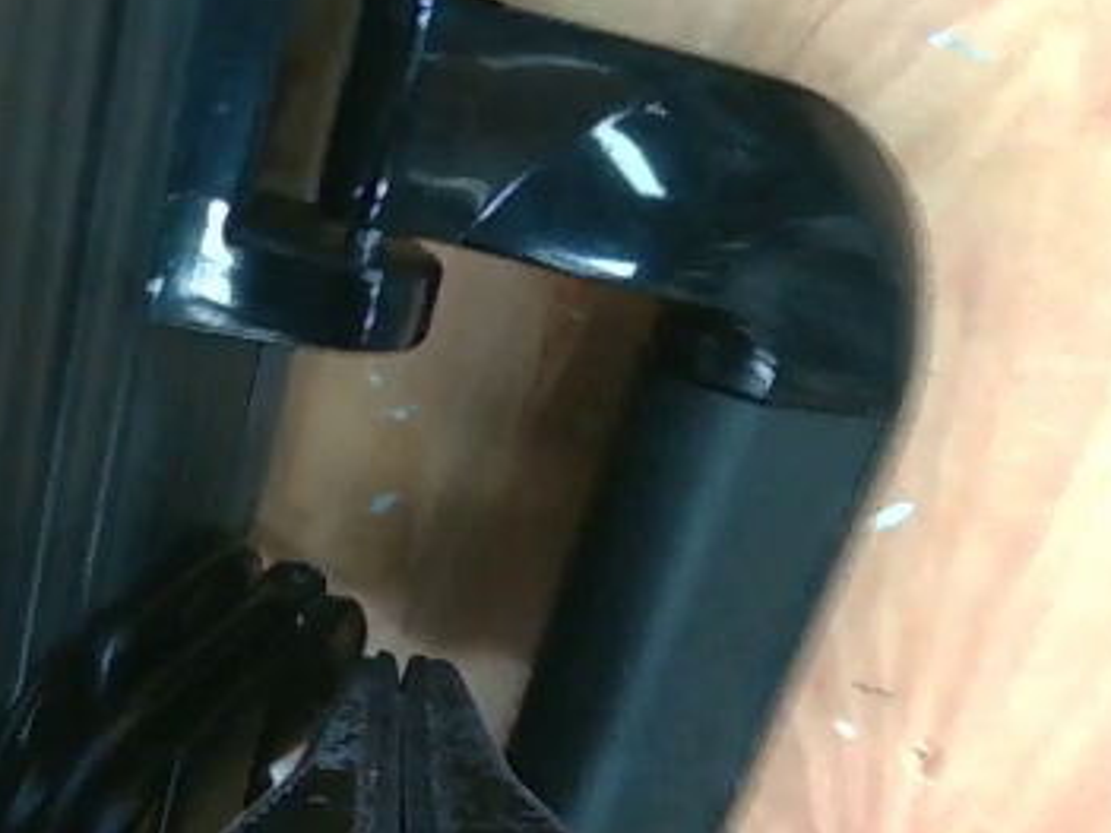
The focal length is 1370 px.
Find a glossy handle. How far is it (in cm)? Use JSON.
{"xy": [735, 476], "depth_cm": 11.9}
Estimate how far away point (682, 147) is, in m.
0.104
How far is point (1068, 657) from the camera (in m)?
0.139
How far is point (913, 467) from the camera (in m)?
0.137
